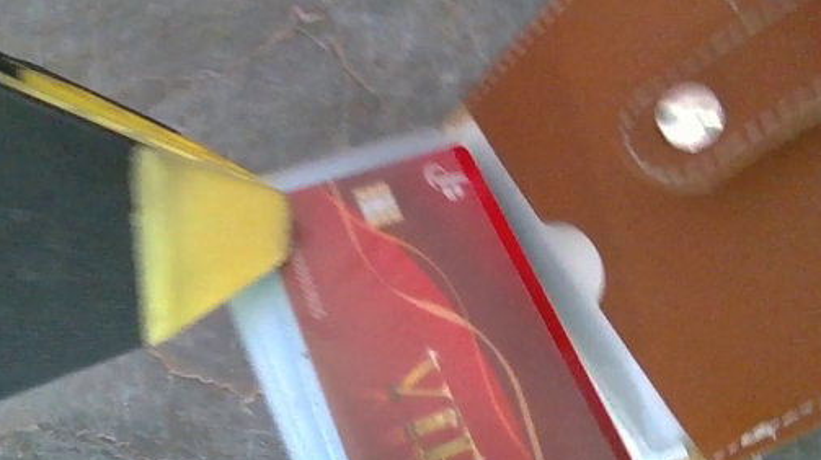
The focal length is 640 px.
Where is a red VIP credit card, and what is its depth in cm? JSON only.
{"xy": [470, 418], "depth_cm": 13.1}
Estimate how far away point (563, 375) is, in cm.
13.6
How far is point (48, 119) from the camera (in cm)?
9.9
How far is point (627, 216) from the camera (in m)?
0.13
